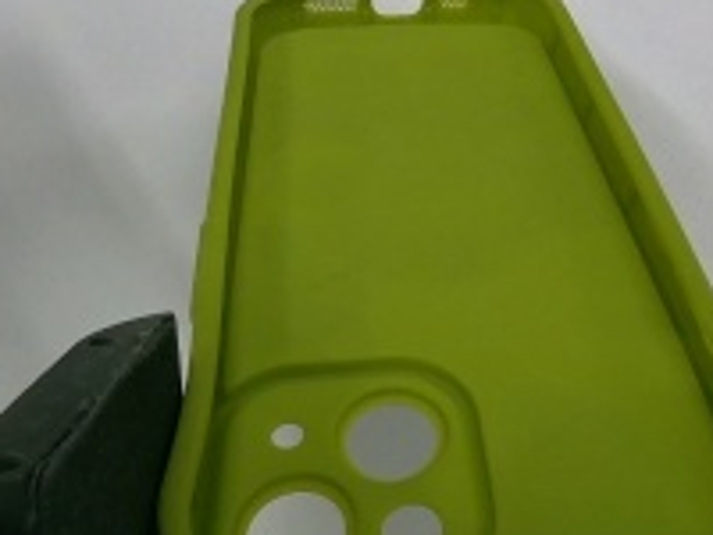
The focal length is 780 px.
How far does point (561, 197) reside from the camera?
14.0 cm

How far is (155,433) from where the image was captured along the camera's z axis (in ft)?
0.273

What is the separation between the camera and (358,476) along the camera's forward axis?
0.088 metres

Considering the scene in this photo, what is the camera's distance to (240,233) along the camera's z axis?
127mm

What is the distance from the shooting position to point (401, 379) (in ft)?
0.320

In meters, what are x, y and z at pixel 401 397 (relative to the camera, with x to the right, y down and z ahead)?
(0.006, 0.016, 0.096)

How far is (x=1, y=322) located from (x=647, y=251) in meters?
0.171

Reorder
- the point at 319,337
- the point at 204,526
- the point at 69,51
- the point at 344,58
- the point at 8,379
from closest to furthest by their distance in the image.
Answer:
the point at 204,526
the point at 319,337
the point at 344,58
the point at 8,379
the point at 69,51

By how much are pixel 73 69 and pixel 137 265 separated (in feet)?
0.255

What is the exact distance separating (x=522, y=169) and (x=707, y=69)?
0.356ft

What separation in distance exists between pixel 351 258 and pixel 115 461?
5.6cm

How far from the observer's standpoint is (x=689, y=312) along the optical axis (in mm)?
99

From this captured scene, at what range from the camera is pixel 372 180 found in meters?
0.146

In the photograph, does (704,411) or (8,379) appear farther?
(8,379)

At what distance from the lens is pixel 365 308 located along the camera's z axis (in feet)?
0.361

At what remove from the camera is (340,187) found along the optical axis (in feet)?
0.470

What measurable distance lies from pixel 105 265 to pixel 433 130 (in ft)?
0.345

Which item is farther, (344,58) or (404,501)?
(344,58)

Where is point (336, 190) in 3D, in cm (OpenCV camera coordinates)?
(-0.3, -1.4, 14.2)

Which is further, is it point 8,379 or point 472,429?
point 8,379

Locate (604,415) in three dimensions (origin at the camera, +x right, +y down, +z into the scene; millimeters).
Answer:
(31, 18, 93)

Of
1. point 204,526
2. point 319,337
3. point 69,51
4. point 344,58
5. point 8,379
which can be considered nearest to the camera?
point 204,526

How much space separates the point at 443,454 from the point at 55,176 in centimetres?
18.2
